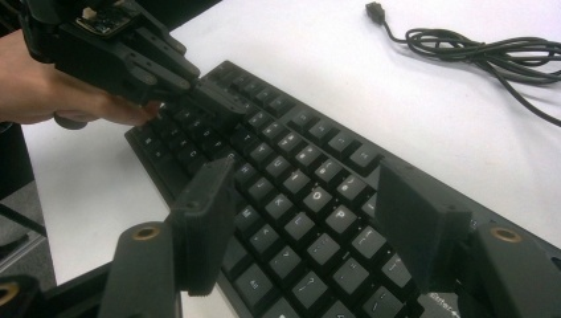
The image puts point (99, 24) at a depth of 0.18 m.
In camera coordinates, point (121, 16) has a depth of 0.19 m.
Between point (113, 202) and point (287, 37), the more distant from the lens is point (287, 37).
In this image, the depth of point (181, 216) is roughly 0.07 m.
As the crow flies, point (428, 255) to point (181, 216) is 0.06 m.
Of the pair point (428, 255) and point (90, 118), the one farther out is point (90, 118).
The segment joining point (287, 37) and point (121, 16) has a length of 0.19 m.
